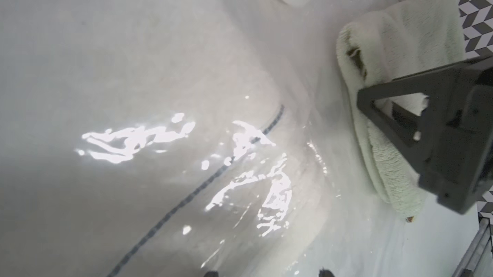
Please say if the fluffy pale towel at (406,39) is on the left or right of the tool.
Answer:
Right, judging by the image.
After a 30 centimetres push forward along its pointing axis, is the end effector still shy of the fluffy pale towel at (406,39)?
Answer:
nope
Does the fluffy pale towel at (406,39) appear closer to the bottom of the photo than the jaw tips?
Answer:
Nope.
